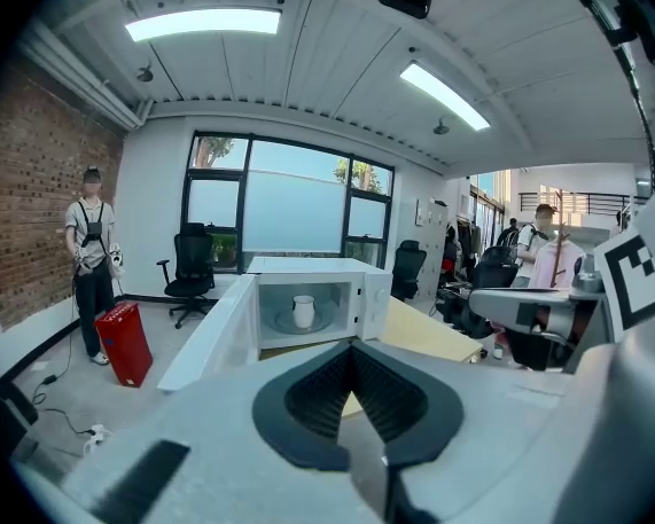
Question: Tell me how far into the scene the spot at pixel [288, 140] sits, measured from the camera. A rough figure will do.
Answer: around 97 in

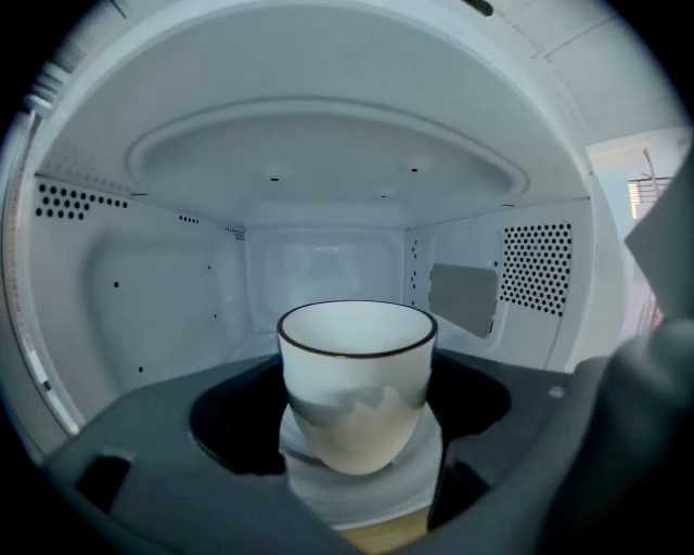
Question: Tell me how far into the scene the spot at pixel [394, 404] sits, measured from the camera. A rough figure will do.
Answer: around 2 in

